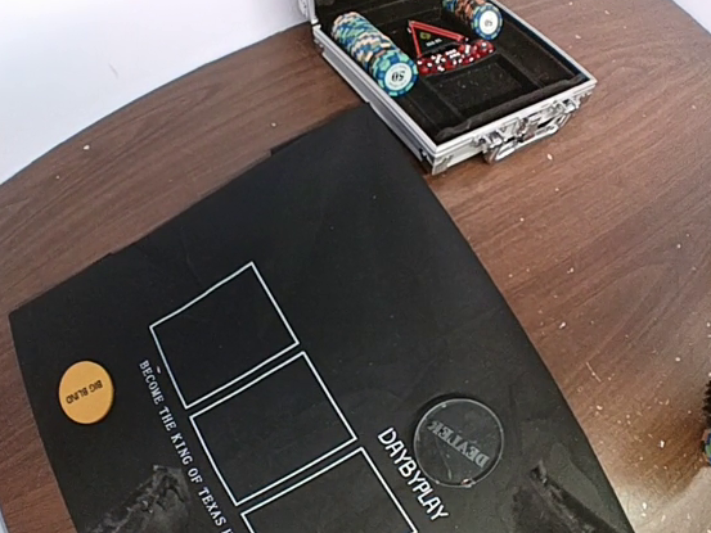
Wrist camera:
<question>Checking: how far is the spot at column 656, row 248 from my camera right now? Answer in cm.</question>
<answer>I'd estimate 32.7 centimetres.</answer>
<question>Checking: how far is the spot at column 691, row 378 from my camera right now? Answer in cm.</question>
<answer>I'd estimate 28.0 centimetres.</answer>
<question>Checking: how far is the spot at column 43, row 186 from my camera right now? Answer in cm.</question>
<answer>I'd estimate 36.6 centimetres.</answer>
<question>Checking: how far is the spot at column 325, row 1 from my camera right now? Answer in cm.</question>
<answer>I'd estimate 38.5 centimetres.</answer>
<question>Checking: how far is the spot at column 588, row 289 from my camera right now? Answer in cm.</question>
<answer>I'd estimate 31.3 centimetres.</answer>
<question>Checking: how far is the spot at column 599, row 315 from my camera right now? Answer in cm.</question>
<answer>I'd estimate 30.5 centimetres.</answer>
